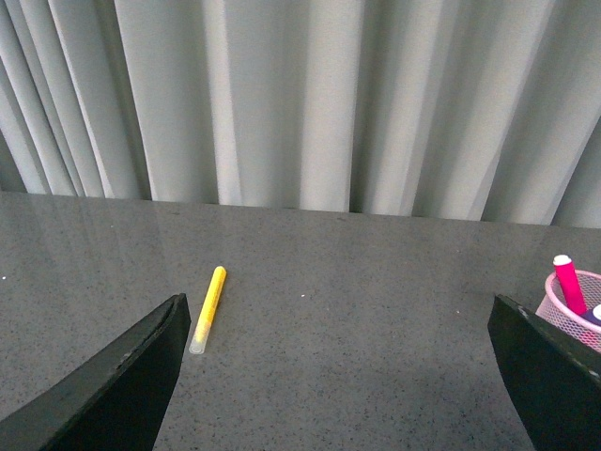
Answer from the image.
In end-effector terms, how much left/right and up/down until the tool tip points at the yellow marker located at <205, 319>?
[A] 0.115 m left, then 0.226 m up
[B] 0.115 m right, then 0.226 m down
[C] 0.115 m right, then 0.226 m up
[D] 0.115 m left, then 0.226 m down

[D]

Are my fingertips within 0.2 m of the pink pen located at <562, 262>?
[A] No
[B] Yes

[A]

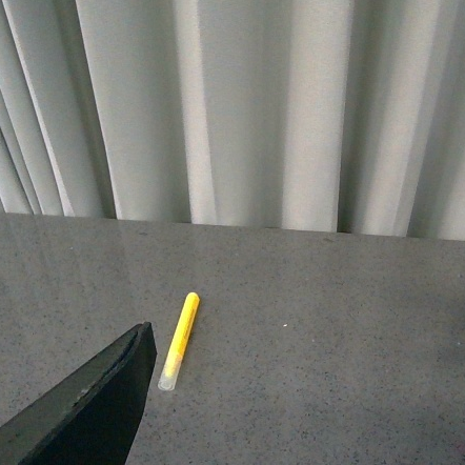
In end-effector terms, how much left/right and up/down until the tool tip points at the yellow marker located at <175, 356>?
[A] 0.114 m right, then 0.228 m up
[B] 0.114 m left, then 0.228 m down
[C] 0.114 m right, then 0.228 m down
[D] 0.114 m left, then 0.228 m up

[B]

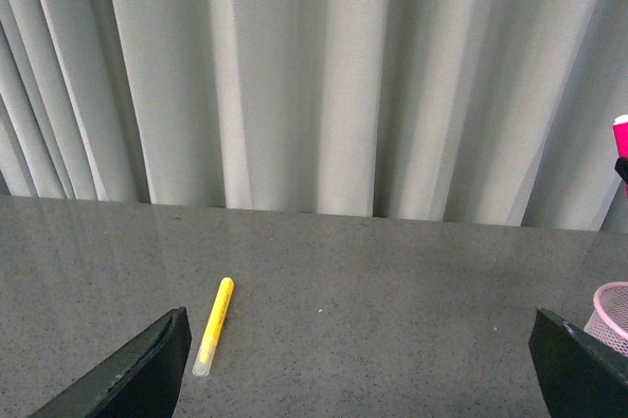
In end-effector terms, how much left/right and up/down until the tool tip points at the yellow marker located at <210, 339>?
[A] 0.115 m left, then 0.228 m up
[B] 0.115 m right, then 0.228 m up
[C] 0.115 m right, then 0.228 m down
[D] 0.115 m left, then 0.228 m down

[D]

